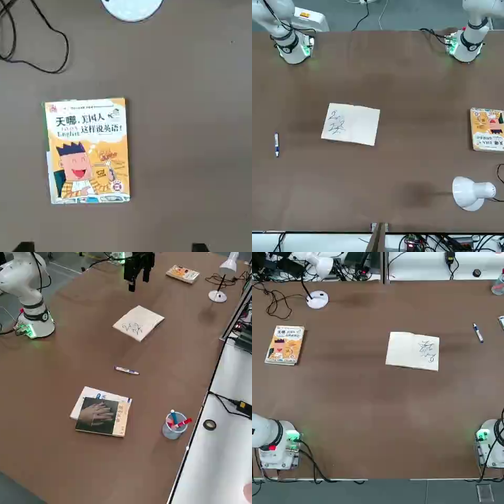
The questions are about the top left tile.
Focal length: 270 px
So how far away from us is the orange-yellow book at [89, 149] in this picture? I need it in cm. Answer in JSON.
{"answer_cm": 59.9}
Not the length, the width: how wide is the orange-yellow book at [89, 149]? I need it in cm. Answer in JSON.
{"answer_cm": 18.4}
